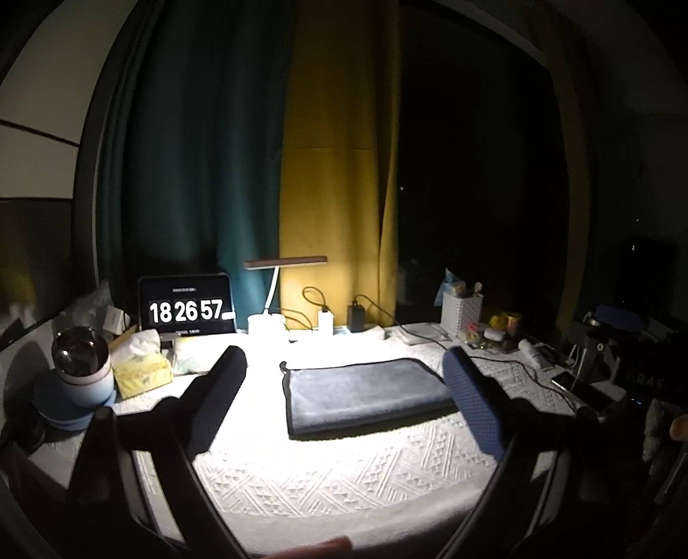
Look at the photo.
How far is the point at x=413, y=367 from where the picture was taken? 53.5 cm
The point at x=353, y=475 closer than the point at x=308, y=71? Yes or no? yes
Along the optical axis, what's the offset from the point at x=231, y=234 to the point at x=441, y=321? 17.4 cm
